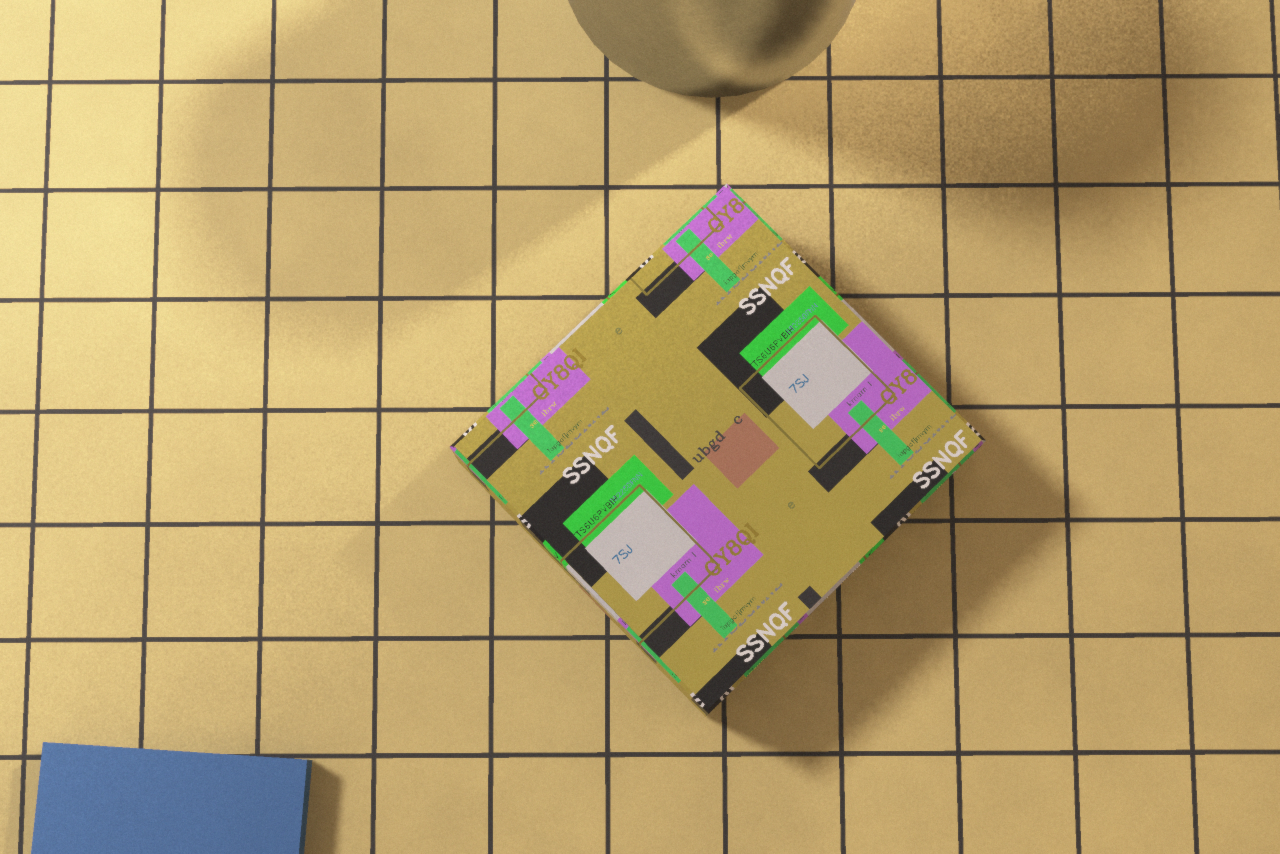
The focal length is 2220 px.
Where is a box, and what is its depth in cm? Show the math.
Pixel: (716, 448)
Edge pixels: (576, 583), (853, 310)
Apparent span = √((853 − 576)² + (583 − 310)²) = 389 px
Actual span ≈ 8.6 cm
Depth = focal length × actual span / apparent span = 2220 × 8.6 / 389 = 49.1 cm
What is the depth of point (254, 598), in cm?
50.9
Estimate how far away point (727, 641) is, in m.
0.480
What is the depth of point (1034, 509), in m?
0.511
